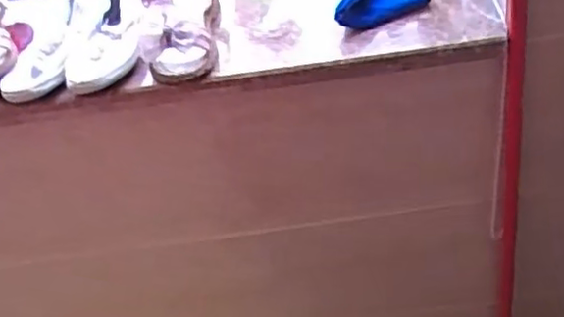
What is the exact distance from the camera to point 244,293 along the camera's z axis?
116.4 centimetres

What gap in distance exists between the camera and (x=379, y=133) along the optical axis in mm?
885

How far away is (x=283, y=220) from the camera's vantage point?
1.014 m

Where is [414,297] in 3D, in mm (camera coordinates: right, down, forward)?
(241, 253, 1170)

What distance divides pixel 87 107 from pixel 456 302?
0.736 metres

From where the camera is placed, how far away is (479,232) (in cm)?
102.1

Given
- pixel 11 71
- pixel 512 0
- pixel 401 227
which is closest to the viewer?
pixel 512 0

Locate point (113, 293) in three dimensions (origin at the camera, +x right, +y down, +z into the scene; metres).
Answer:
(-0.277, 0.225, 1.150)

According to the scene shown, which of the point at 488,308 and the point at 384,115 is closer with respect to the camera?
the point at 384,115

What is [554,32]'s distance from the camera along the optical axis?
76.6 cm

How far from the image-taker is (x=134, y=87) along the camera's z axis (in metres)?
0.798

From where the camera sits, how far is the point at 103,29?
83.8 cm

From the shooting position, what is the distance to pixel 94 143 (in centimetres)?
87.2

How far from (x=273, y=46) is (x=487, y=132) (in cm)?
31.3

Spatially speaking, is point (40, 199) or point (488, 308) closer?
point (40, 199)

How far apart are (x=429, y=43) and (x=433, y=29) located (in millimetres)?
28

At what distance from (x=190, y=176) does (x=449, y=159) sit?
36.7 cm

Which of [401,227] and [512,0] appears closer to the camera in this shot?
[512,0]

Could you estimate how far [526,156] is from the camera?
0.976 m

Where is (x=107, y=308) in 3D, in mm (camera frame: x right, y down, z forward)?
(-292, 255, 1176)

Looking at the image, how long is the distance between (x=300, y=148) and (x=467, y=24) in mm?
284

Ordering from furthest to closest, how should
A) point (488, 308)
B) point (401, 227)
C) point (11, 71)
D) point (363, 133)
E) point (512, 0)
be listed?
point (488, 308), point (401, 227), point (363, 133), point (11, 71), point (512, 0)

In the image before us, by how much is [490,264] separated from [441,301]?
0.133 m
